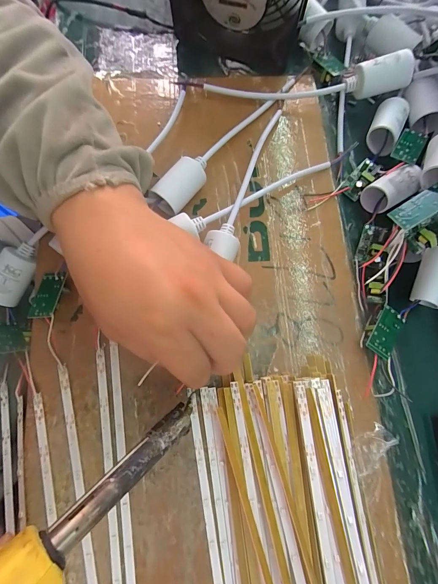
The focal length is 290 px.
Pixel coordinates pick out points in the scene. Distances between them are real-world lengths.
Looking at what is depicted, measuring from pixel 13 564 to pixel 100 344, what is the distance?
0.419 feet

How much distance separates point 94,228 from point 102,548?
213mm

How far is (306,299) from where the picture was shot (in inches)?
9.40

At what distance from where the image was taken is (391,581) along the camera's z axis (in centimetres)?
19.3

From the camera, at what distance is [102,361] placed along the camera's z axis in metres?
0.220

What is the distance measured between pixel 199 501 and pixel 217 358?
0.365 feet

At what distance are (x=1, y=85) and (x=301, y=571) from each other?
34.4 cm

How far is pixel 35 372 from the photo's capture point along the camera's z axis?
0.221 metres

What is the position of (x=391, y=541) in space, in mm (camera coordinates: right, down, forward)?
(118, 171, 197)

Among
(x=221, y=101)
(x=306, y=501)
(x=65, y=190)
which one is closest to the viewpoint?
(x=65, y=190)

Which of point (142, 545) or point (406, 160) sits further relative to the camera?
point (406, 160)

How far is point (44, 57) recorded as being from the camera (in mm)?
187

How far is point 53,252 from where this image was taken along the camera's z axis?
0.246 metres

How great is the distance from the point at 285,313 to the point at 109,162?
16.7 cm

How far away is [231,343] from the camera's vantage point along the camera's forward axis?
17.0cm

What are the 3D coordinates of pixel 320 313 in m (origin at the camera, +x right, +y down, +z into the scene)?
(0.083, 0.018, 0.237)

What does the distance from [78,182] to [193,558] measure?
0.252 meters

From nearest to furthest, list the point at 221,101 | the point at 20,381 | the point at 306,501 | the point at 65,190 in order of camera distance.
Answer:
the point at 65,190 < the point at 306,501 < the point at 20,381 < the point at 221,101

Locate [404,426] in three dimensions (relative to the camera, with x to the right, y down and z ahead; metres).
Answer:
(0.141, 0.103, 0.220)

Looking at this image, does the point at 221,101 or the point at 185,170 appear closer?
the point at 185,170

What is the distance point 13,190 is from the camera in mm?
171

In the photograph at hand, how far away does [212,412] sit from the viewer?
0.214 meters

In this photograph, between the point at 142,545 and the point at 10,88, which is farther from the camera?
the point at 142,545
